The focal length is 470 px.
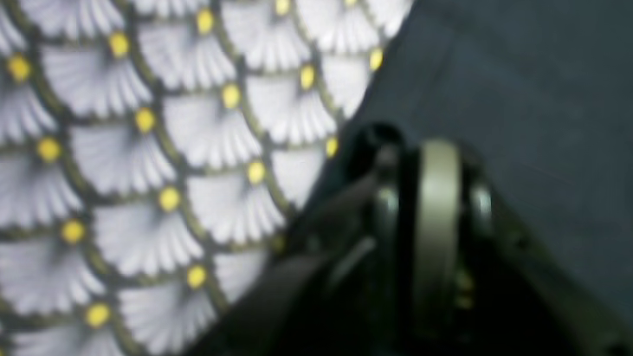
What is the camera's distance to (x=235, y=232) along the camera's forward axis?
16.6 centimetres

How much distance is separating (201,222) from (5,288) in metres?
0.056

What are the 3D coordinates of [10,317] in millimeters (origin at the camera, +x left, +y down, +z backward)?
(87, 41, -157)

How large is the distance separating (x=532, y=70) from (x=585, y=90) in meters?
0.026

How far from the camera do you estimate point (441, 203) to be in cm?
9.5

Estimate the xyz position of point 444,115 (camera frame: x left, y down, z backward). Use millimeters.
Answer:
(-51, -25, -181)

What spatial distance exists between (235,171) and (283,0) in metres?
0.067

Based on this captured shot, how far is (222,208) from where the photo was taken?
16.7 centimetres

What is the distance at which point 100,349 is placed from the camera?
156mm

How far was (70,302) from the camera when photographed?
158 millimetres

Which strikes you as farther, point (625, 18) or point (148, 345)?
point (625, 18)

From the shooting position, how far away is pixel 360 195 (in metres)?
0.099

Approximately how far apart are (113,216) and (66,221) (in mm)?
13

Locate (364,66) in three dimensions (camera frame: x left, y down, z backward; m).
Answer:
(-0.019, -0.042, -0.182)

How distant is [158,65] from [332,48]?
0.060 metres

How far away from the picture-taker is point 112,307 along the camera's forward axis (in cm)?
15.9

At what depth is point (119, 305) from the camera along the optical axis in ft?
0.522

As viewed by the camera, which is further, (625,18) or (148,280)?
(625,18)

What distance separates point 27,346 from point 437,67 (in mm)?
164

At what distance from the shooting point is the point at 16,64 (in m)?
0.172
